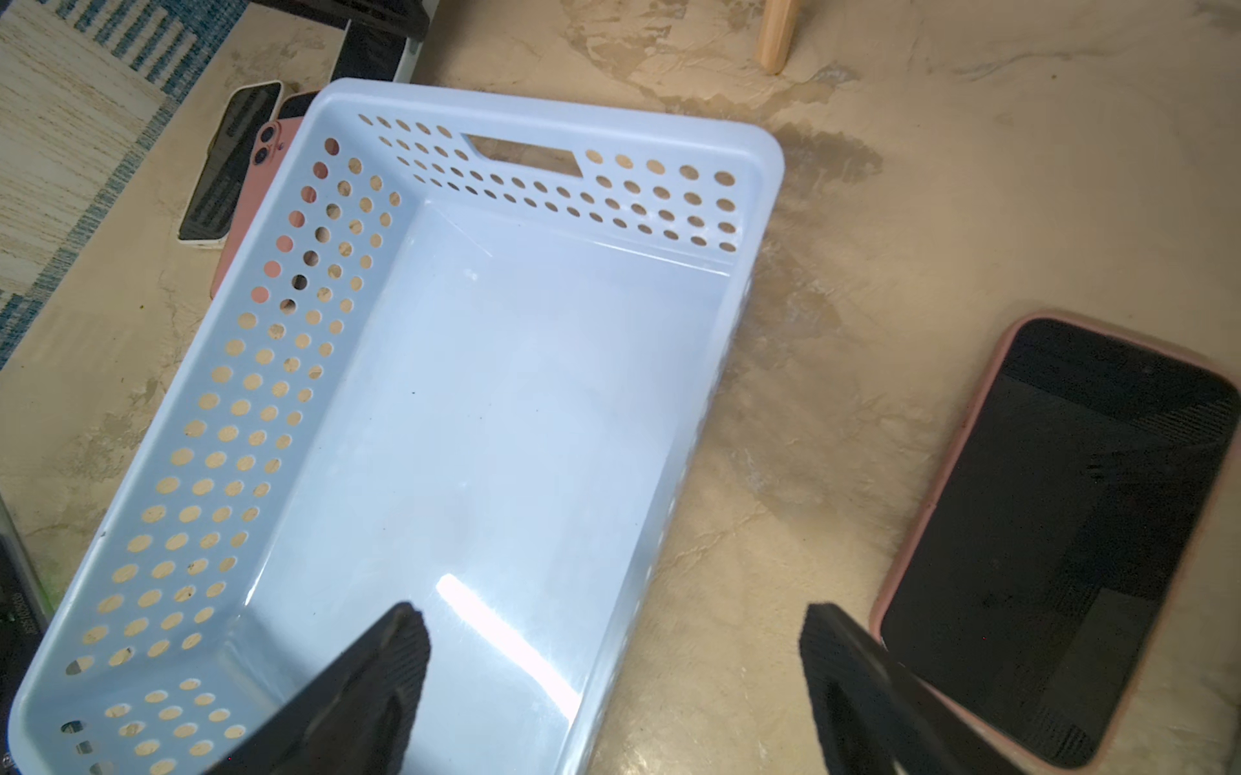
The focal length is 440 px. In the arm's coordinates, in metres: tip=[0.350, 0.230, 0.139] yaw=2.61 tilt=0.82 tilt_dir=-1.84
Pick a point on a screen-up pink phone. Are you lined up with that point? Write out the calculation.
Screen-up pink phone: at (1061, 537)
Going straight down, the gripper lands at: (684, 583)
Offset right in the picture ≈ 0.148 m
Offset up in the picture ≈ 0.021 m
Picture right, in the arm's axes = (cos(yaw), sin(yaw)) = (cos(2.61), sin(2.61)) = (-0.862, 0.507)
Picture up, in the arm's axes = (-sin(yaw), cos(yaw)) = (-0.507, -0.862)
Move = offset right * picture right + offset up * picture up = 0.148 * (-0.862, 0.507) + 0.021 * (-0.507, -0.862) = (-0.138, 0.057) m
New position = tip + move = (0.350, 0.230) + (-0.138, 0.057) = (0.212, 0.287) m
Length of the move = sqrt((-0.138)^2 + 0.057^2) = 0.149 m
Lined up (within 0.02 m)? 0.149 >= 0.02, so no
